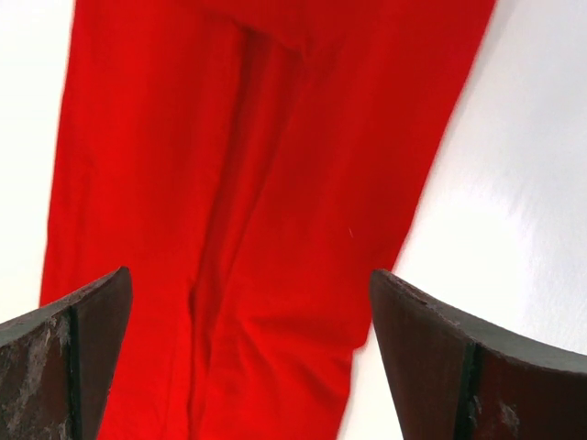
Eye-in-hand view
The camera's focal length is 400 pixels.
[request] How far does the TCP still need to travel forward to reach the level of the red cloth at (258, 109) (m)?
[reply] 0.118 meters
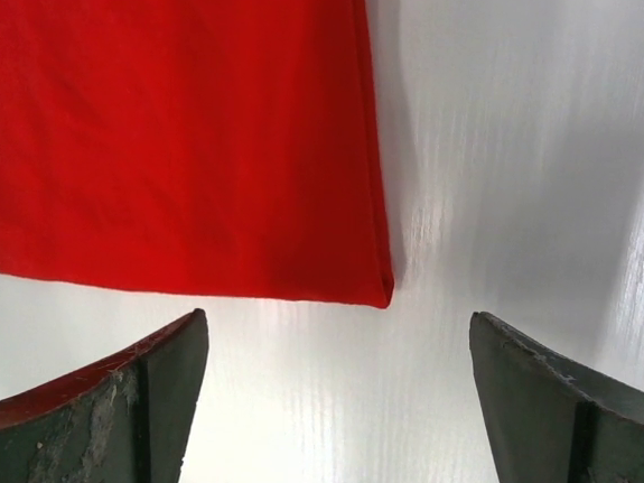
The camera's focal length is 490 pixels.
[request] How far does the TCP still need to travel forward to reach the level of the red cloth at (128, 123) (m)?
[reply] 0.075 meters
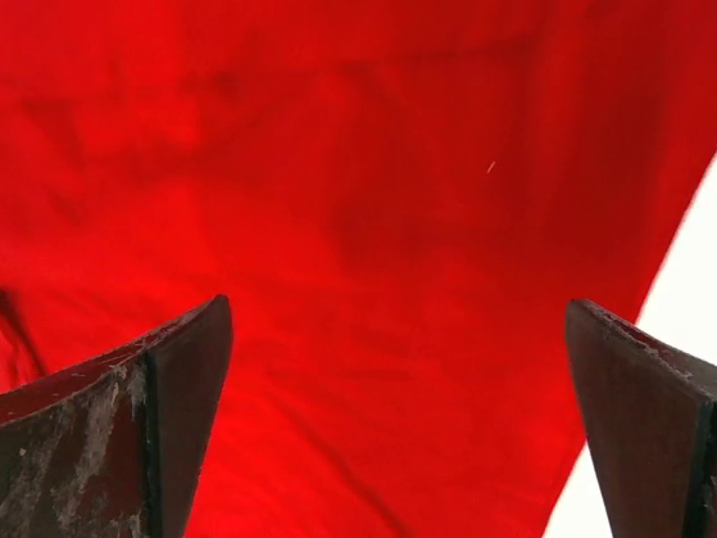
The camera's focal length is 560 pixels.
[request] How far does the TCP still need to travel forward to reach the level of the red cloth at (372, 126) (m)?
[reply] 0.068 meters
